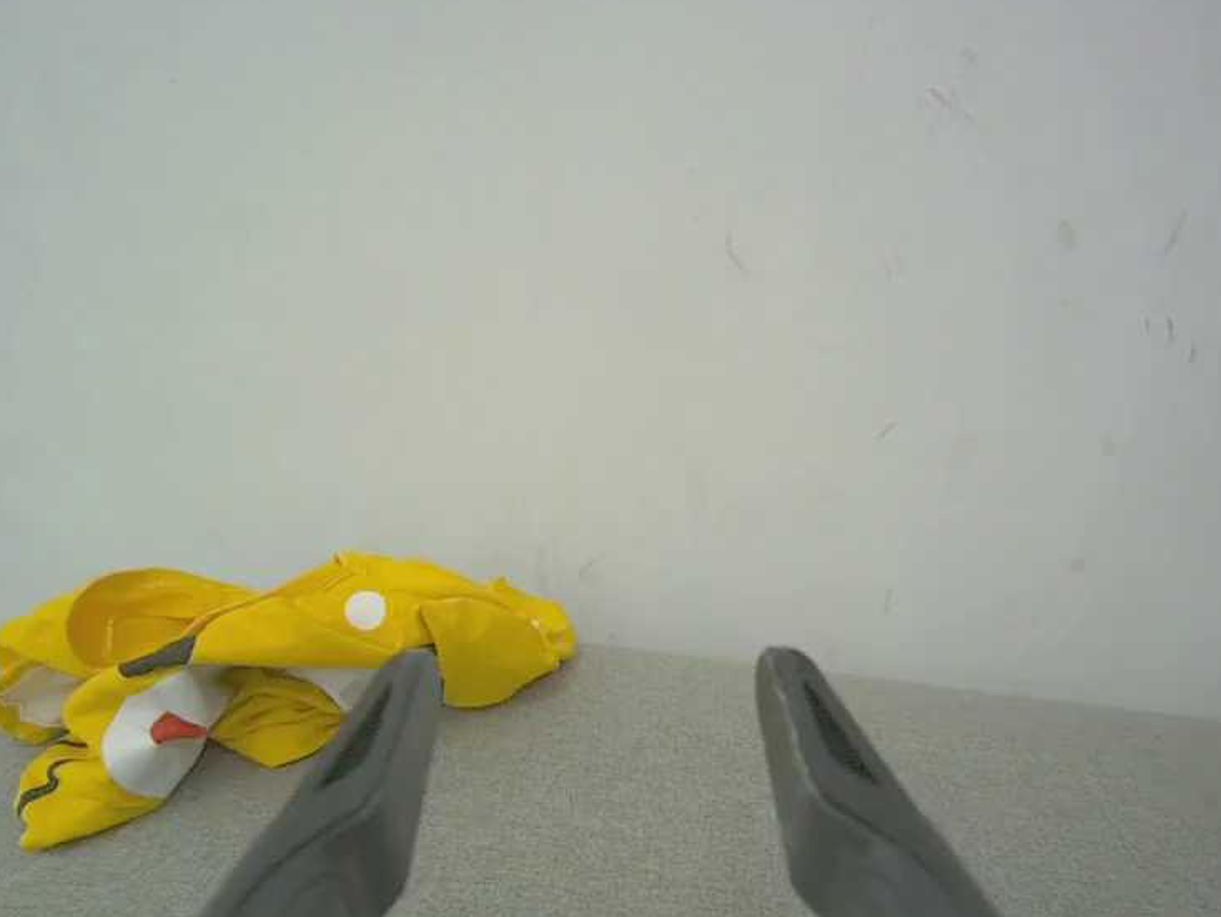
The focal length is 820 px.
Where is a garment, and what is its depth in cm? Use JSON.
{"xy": [162, 661], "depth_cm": 31.2}
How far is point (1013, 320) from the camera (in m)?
0.523
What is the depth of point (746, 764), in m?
0.386
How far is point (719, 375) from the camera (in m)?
0.564
